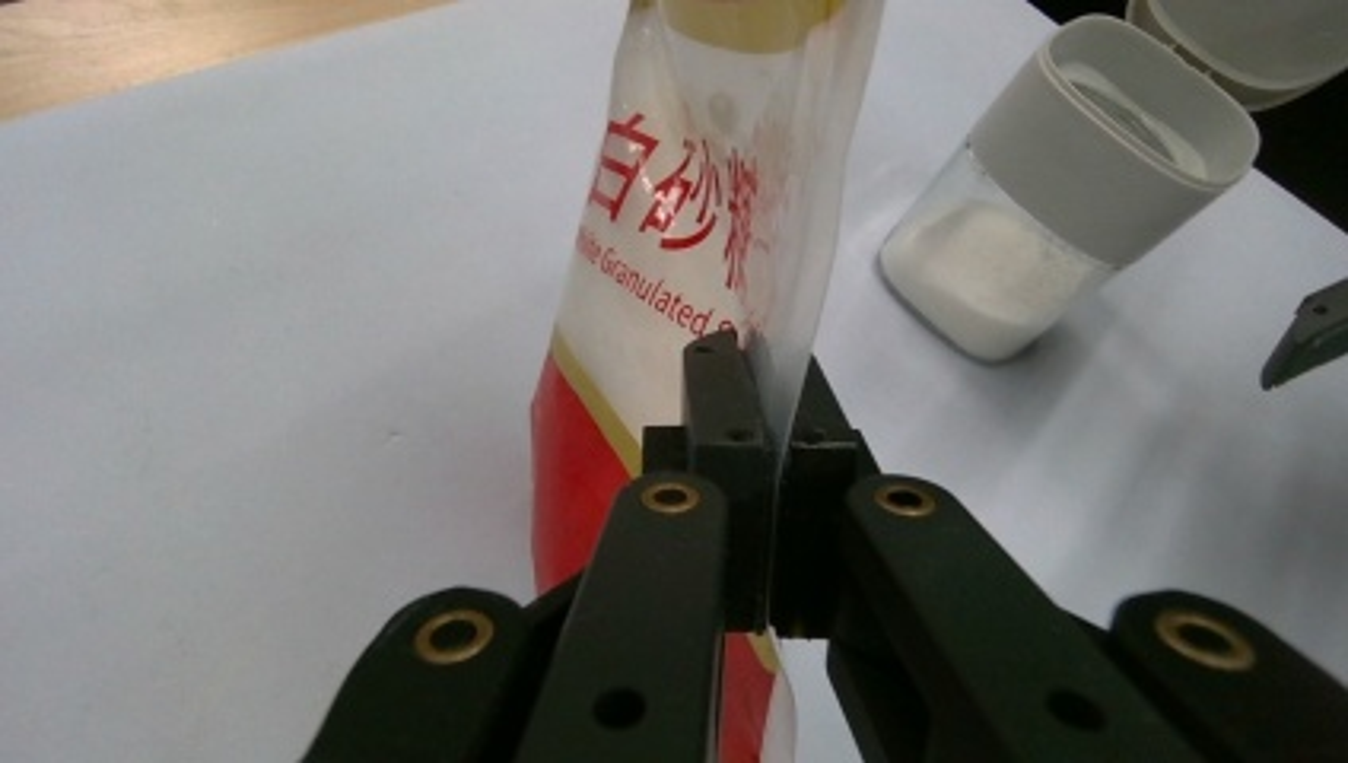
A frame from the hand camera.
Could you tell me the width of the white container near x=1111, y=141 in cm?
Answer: 6.8
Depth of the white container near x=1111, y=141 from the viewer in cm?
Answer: 20.4
